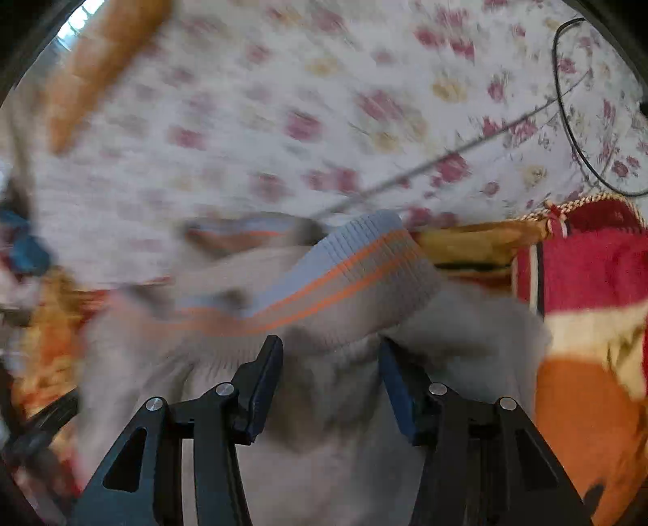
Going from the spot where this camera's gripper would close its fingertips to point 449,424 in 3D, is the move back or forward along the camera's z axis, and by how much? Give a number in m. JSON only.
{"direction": "back", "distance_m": 0.073}

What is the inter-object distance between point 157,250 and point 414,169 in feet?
0.946

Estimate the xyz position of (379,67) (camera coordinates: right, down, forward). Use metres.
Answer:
(0.038, -0.158, 0.136)

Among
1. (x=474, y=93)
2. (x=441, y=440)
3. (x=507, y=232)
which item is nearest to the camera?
(x=441, y=440)

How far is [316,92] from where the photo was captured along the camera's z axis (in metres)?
0.153

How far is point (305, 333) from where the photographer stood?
127 millimetres

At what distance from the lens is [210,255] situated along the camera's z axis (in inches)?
8.30

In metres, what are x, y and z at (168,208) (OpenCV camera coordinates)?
(-0.169, -0.072, 0.218)

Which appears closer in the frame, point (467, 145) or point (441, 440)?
point (441, 440)

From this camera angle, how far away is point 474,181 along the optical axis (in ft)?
0.524

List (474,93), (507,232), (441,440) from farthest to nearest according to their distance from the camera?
(507,232) → (474,93) → (441,440)

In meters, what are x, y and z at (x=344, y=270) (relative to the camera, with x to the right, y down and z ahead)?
(0.007, -0.003, 0.121)

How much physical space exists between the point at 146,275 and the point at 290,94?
11.62 inches

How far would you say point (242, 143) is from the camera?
0.586 feet

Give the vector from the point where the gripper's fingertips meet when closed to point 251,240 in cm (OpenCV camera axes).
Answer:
(-6.5, -6.6, 6.8)

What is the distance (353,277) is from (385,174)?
0.095 meters

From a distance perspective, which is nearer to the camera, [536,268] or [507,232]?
[536,268]

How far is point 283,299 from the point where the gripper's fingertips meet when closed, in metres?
0.036

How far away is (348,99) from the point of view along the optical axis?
0.493 feet

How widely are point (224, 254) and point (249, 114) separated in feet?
0.410

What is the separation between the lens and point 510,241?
0.156 meters

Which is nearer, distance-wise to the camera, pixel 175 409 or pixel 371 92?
pixel 175 409

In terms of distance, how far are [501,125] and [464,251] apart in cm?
10.8

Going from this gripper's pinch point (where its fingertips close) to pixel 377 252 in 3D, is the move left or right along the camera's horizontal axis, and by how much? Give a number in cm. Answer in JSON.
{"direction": "right", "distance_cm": 2.2}

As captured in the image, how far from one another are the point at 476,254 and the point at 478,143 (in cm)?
8.6

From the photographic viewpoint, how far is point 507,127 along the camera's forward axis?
0.417 ft

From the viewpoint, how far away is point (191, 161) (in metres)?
0.193
